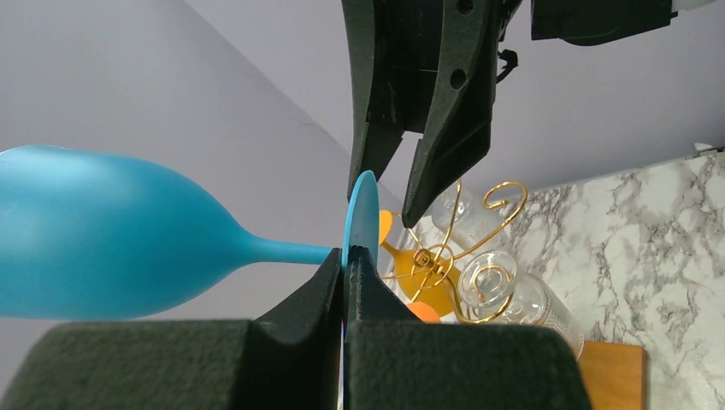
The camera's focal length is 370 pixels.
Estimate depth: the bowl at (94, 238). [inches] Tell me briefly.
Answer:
From the viewpoint of this photo, the bowl at (94, 238) is 5.5 inches away.
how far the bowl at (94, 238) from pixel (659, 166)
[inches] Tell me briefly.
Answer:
The distance separating the bowl at (94, 238) and pixel (659, 166) is roughly 31.4 inches.
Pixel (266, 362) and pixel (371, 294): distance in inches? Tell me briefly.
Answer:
The estimated distance from pixel (371, 294) to pixel (266, 362) is 2.3 inches.
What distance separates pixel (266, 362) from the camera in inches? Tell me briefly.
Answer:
The distance between the lens and pixel (266, 362) is 1.5 inches.
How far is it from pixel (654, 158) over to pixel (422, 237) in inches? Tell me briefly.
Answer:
Pixel (422, 237) lies at a distance from pixel (654, 158) of about 20.6 inches.
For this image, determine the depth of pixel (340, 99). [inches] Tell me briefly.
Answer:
From where the picture was taken, pixel (340, 99) is about 34.0 inches away.
